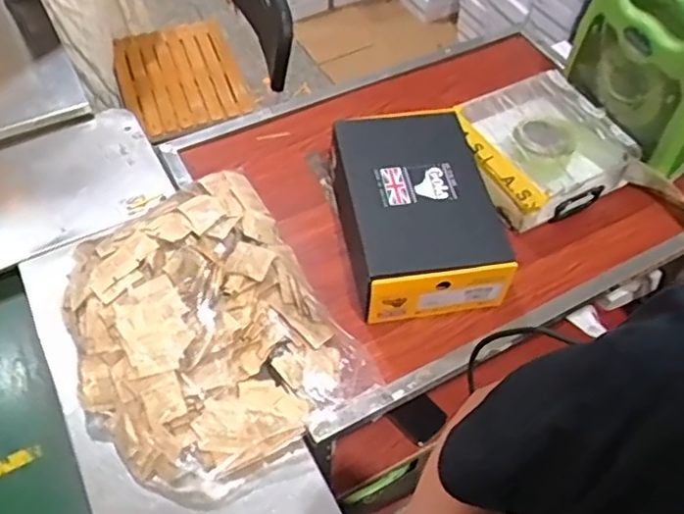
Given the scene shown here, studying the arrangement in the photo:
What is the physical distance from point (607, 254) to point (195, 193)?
0.675 metres

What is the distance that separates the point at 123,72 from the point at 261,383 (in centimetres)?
102.0

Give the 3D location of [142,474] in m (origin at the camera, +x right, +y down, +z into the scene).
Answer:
(-0.253, 0.276, 0.803)

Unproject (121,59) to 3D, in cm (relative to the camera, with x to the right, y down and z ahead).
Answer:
(-54.8, -48.9, 156.6)

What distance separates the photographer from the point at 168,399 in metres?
0.789

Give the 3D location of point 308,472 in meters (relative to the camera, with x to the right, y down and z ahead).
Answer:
(-0.043, 0.275, 0.808)

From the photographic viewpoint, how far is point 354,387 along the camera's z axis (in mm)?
850

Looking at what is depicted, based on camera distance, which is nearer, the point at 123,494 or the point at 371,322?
the point at 123,494

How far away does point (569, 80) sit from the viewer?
111.2 cm

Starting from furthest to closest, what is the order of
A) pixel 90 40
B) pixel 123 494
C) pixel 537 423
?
1. pixel 90 40
2. pixel 123 494
3. pixel 537 423

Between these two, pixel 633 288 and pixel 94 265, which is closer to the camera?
pixel 94 265

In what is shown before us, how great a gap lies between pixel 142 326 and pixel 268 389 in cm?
18.5

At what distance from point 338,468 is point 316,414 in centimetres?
39.8

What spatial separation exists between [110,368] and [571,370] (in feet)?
2.195

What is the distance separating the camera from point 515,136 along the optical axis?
1.039 metres

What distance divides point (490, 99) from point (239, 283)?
21.40 inches

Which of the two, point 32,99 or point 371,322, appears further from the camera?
point 32,99

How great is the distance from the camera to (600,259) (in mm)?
1037

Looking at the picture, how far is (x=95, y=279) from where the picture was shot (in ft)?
2.853

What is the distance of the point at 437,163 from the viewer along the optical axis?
962mm

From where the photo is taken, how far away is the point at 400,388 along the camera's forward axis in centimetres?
86.3

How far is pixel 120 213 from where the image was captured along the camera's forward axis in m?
1.087

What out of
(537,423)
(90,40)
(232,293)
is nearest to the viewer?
(537,423)
